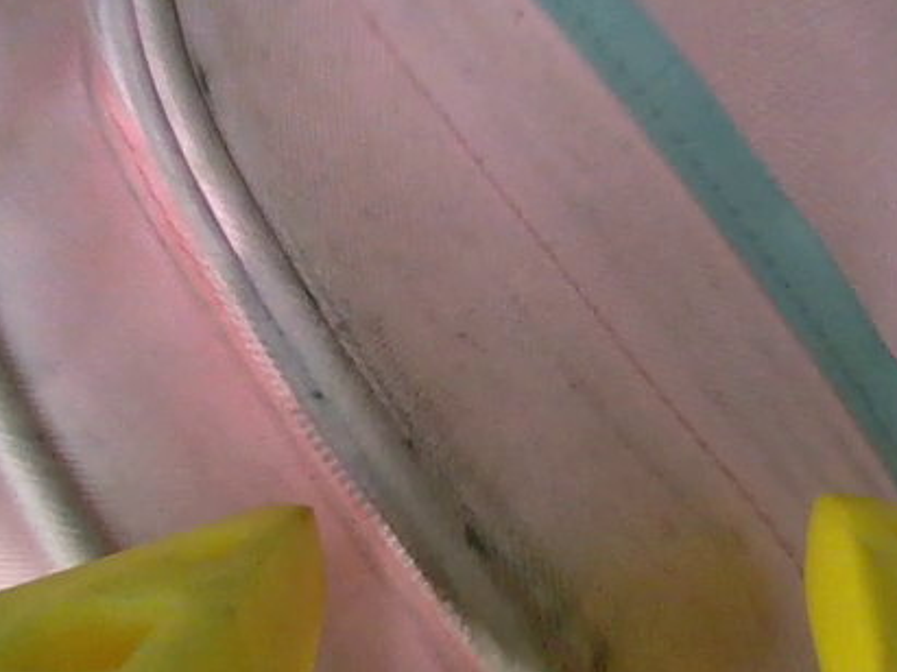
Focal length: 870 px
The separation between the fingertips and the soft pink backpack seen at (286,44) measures 7.3 cm.
